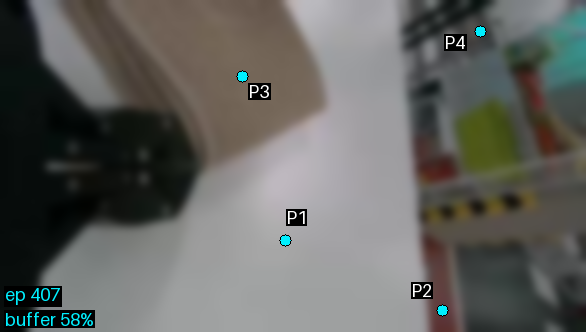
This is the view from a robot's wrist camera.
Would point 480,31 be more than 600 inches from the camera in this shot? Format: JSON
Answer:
{"answer": false}
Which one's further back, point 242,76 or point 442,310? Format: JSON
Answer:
{"answer": "point 442,310"}
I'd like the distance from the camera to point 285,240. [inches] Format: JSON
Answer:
{"answer_in": 10.8}
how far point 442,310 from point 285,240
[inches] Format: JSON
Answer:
{"answer_in": 103.4}
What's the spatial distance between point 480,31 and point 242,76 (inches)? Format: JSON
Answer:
{"answer_in": 389.1}
